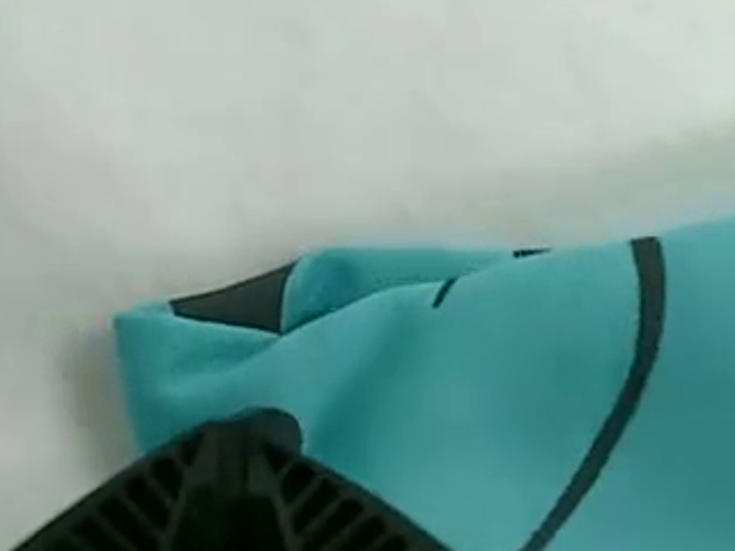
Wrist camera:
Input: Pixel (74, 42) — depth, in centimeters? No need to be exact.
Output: about 13 centimeters
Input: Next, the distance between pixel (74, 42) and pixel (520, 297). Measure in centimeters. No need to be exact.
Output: about 7 centimeters
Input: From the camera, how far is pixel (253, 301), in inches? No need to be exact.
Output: about 5 inches
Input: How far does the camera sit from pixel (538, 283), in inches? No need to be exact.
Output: about 5 inches
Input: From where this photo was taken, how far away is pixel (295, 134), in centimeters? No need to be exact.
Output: about 14 centimeters
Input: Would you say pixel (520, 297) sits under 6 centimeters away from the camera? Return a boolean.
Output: false
